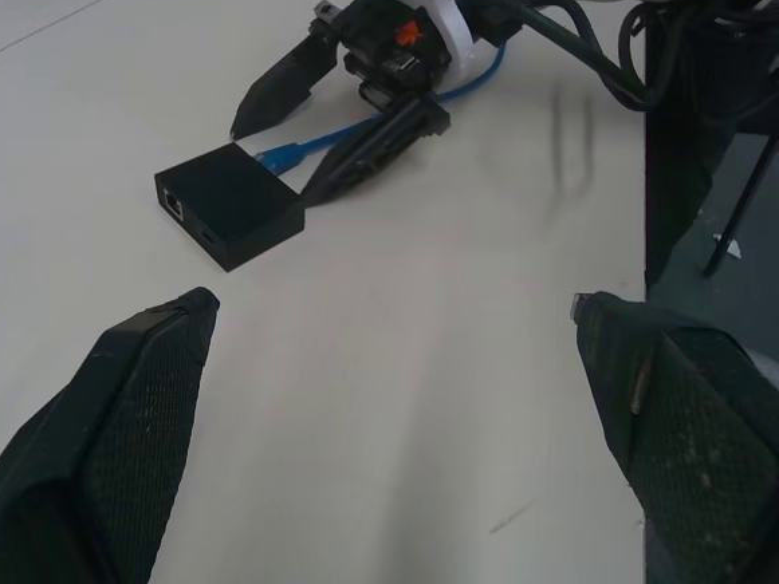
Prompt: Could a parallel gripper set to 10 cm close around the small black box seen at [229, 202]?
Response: yep

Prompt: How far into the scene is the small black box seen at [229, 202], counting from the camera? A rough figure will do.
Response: 22 cm

